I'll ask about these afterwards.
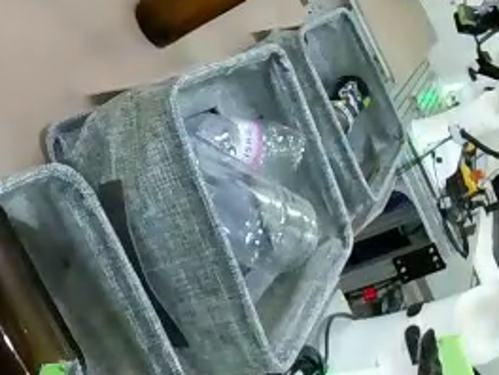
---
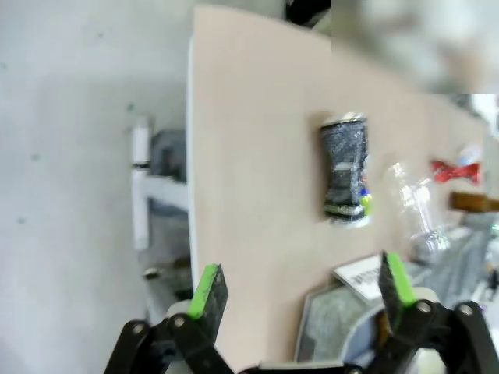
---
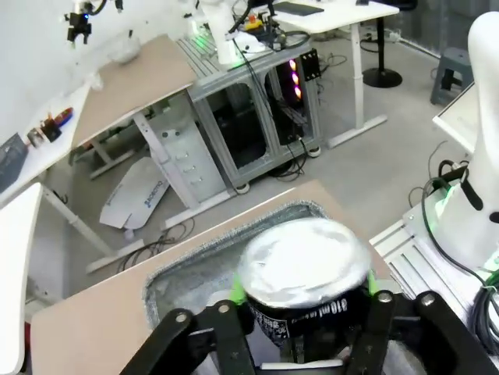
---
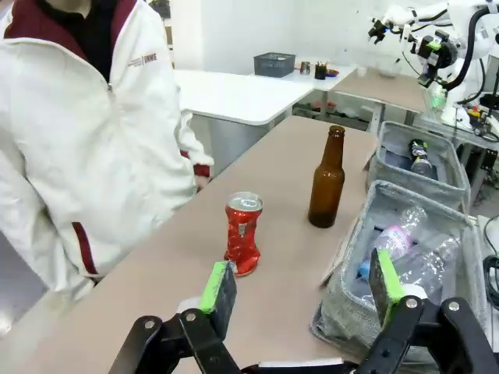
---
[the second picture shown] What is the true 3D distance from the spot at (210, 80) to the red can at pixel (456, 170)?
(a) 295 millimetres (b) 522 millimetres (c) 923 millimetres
(b) 522 millimetres
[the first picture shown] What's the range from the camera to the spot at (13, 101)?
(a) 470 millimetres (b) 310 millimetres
(a) 470 millimetres
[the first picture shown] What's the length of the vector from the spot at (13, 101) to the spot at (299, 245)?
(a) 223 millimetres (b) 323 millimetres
(b) 323 millimetres
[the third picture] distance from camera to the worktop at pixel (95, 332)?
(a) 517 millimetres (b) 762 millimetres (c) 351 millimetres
(c) 351 millimetres
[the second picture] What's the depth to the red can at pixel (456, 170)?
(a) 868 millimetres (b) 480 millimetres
(b) 480 millimetres
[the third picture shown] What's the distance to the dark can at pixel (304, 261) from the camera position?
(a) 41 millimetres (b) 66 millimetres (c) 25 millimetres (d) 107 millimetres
(d) 107 millimetres
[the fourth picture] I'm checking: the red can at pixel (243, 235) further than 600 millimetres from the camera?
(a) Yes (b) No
(b) No
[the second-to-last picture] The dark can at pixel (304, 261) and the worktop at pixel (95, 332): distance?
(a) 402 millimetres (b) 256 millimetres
(a) 402 millimetres
